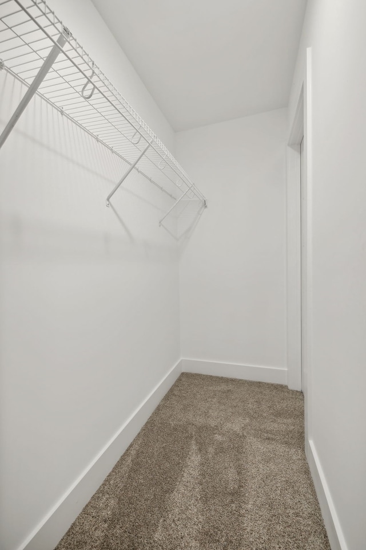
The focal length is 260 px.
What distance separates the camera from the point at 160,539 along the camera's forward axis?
3.43ft

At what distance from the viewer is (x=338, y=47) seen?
35.2 inches

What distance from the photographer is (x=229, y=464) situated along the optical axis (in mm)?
1433

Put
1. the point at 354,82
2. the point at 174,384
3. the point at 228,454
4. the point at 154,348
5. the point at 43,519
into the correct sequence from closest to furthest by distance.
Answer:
the point at 354,82
the point at 43,519
the point at 228,454
the point at 154,348
the point at 174,384

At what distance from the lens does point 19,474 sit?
900 millimetres

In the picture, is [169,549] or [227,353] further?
[227,353]

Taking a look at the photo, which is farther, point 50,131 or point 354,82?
point 50,131

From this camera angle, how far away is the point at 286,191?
2.26 m

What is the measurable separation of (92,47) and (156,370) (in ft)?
6.98

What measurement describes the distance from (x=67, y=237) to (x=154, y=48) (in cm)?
143

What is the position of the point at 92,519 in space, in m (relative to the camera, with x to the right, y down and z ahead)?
(-0.40, 1.09, 1.14)

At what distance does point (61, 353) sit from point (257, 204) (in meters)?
2.06

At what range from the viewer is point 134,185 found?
1789 millimetres

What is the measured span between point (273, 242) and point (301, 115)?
1.01m

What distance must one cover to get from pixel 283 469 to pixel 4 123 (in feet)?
6.62

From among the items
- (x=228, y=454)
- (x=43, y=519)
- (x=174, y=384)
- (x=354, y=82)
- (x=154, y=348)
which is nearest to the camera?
(x=354, y=82)

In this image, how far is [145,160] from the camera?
6.17 ft

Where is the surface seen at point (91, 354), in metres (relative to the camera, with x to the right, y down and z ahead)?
(-0.47, 0.40, 1.30)

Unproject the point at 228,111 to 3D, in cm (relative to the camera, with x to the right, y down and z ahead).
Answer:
(41, -149, 232)

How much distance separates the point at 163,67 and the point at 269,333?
232cm

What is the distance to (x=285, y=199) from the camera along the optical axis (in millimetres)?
2305

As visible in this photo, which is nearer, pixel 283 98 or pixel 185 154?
pixel 283 98

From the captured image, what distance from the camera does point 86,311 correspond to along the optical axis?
4.15 feet
